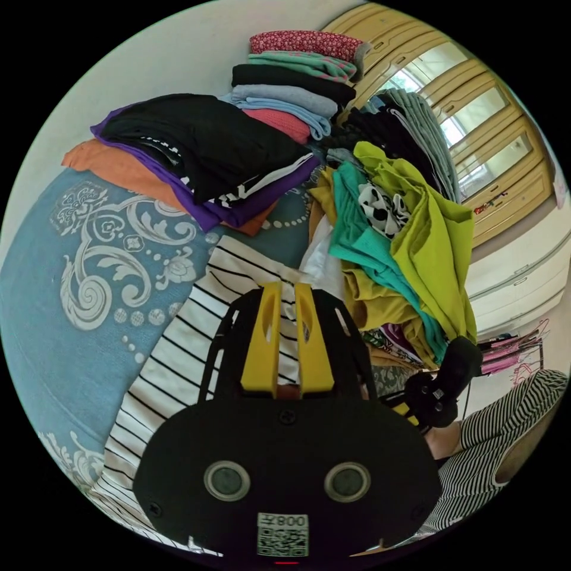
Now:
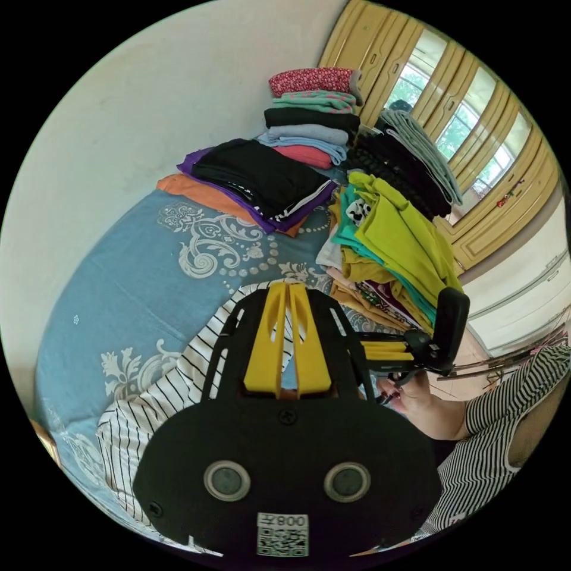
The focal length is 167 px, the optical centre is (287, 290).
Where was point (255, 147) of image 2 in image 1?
[208, 99]
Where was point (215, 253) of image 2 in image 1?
[109, 274]
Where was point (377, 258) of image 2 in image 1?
[408, 292]
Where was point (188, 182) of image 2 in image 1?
[97, 149]
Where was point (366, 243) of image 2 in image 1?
[407, 271]
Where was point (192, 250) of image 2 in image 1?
[77, 270]
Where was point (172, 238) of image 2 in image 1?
[58, 248]
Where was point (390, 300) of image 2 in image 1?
[398, 341]
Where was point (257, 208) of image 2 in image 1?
[185, 181]
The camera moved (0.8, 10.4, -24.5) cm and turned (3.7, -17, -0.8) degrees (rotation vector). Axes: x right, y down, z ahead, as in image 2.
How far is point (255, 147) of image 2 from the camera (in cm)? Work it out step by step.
In image 1: (208, 99)
Lens distortion: too large to triangulate
Depth ≈ 58.0 cm
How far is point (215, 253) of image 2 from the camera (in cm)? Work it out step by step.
In image 1: (109, 274)
Lens distortion: too large to triangulate
Depth ≈ 49.6 cm
